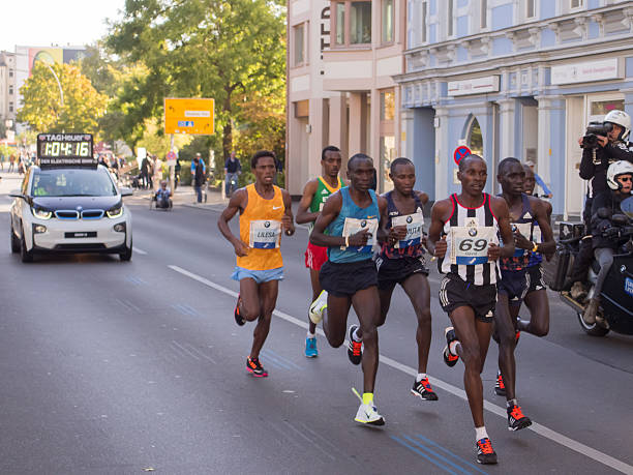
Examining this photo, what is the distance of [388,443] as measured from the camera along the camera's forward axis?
7.02m

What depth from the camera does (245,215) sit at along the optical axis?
9219mm

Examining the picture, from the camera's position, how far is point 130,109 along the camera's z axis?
2367 inches

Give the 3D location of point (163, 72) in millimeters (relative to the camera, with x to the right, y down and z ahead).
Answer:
(-7359, -7933, 57312)

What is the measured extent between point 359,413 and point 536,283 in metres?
1.78

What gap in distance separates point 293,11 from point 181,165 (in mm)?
23092

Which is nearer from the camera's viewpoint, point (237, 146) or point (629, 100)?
point (629, 100)

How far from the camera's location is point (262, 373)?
924cm

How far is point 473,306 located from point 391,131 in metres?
30.6

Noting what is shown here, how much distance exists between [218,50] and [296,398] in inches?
1872

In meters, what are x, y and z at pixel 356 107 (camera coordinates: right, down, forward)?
(1.37, -4.48, 40.84)

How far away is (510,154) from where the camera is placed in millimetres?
29031

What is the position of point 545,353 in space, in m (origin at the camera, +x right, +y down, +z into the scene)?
(2.03, 1.03, 10.55)

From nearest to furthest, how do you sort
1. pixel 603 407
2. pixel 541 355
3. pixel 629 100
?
pixel 603 407 < pixel 541 355 < pixel 629 100

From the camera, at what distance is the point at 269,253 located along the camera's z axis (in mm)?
9258

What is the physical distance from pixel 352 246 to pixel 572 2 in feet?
65.2

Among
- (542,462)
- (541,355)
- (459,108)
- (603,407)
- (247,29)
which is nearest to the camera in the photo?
(542,462)

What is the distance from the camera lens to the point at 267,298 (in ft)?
30.4

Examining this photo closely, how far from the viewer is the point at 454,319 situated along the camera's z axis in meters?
7.16

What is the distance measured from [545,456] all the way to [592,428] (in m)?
0.88

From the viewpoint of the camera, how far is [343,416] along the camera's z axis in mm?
7773

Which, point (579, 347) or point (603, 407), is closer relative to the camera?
point (603, 407)

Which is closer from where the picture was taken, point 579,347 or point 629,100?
point 579,347
